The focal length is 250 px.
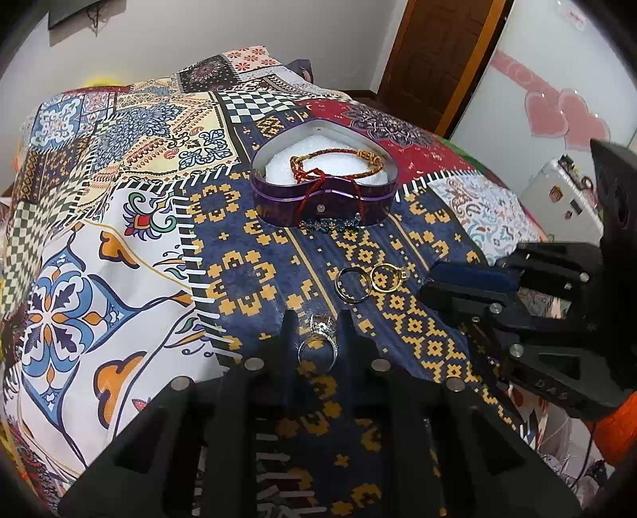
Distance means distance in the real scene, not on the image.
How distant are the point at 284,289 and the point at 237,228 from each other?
0.055 m

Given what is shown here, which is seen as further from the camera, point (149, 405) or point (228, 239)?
point (228, 239)

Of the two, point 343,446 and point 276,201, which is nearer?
point 343,446

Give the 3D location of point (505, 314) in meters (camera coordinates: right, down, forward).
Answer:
(0.091, 0.028, 0.092)

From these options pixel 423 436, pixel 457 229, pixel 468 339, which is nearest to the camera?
pixel 423 436

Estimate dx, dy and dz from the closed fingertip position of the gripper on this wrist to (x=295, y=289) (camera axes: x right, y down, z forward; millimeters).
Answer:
(-13, -17, 5)

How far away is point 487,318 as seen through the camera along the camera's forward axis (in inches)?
3.88

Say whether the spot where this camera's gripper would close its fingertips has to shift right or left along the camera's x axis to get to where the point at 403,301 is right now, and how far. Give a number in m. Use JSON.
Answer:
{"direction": "right", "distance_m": 0.050}

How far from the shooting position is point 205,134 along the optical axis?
0.675ft

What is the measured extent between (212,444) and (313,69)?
6.286 feet

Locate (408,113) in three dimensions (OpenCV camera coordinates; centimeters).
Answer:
(71.4, -114.0, 161.9)

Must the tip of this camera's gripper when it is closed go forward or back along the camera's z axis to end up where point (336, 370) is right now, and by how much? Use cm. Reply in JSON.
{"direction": "back", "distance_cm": 2.0}

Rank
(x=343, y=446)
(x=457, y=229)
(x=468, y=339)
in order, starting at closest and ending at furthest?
(x=343, y=446) < (x=468, y=339) < (x=457, y=229)

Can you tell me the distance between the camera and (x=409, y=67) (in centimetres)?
138.4

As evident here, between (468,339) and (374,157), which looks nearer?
(468,339)

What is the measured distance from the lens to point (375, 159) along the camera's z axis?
0.171m

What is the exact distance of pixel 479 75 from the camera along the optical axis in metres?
0.668

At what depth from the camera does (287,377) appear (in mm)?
74

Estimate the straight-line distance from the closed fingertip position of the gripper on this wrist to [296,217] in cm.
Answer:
6.6

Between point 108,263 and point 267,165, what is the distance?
0.415 feet

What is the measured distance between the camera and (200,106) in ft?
0.747

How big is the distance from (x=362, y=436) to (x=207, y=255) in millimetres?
132

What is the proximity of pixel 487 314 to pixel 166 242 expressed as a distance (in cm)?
19.6

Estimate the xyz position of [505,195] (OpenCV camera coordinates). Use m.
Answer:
(0.201, -0.066, 0.201)

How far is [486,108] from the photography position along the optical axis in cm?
74.2

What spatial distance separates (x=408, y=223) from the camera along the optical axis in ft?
0.554

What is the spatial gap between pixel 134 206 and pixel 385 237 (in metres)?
0.182
